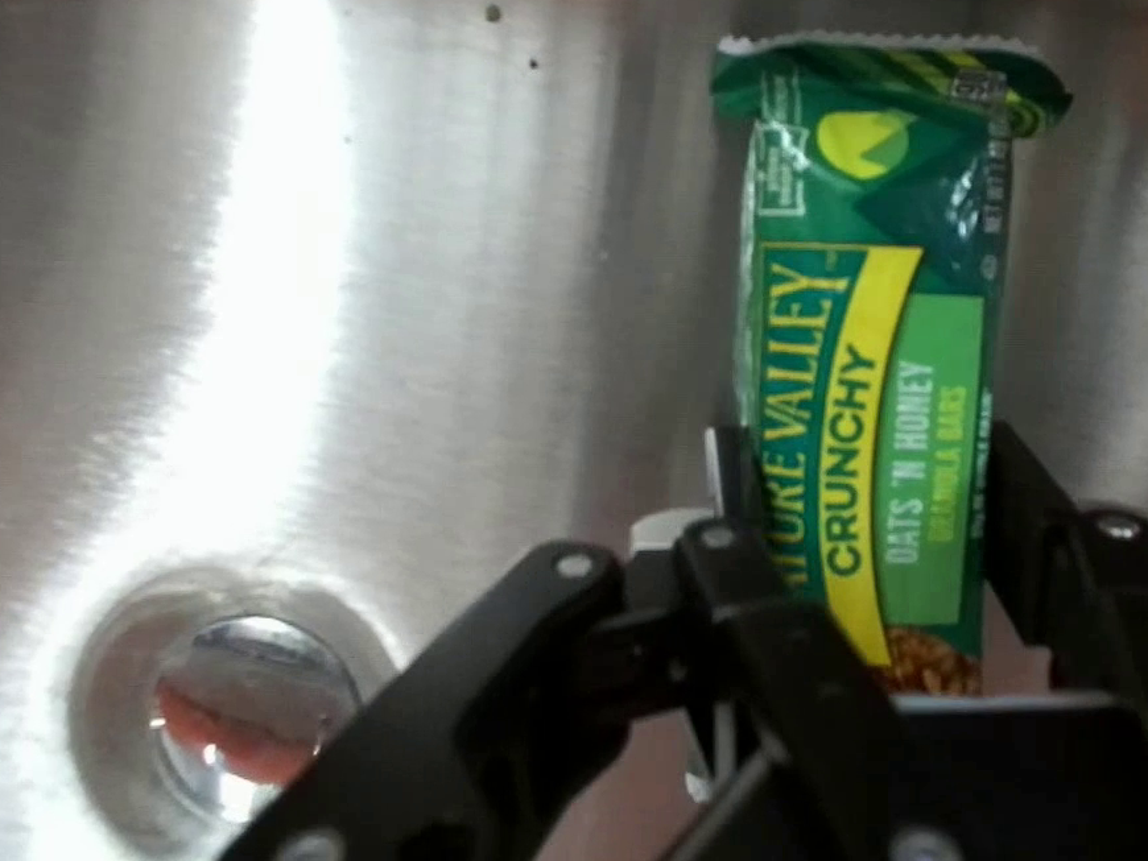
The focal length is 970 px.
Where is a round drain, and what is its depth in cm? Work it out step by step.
Position in the image: (257, 696)
Edge pixels: (170, 775), (311, 634)
Size in the image = √((311 − 170)² + (775 − 634)²) = 199 px
True size ≈ 4.1 cm
Depth = focal length × true size ÷ size in the image = 970 × 4.1 ÷ 199 = 20.0 cm
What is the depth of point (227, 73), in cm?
17.5
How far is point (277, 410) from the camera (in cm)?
18.2
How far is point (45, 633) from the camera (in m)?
0.188
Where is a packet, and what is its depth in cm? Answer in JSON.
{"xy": [891, 116], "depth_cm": 14.5}
